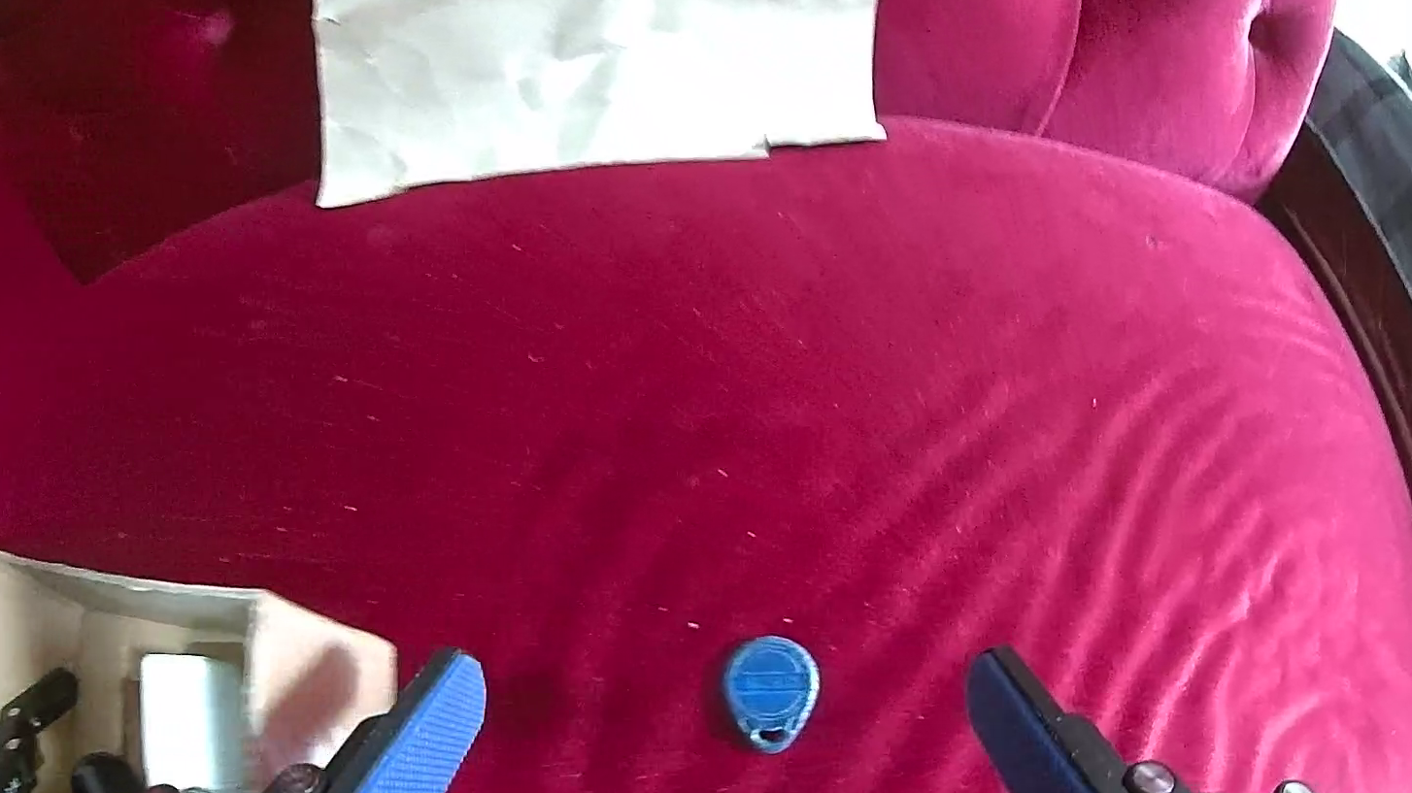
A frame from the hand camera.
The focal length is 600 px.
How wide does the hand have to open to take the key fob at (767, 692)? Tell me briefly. Maybe 1.1 inches.
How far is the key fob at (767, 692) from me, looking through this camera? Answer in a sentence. I'd estimate 6.3 inches.
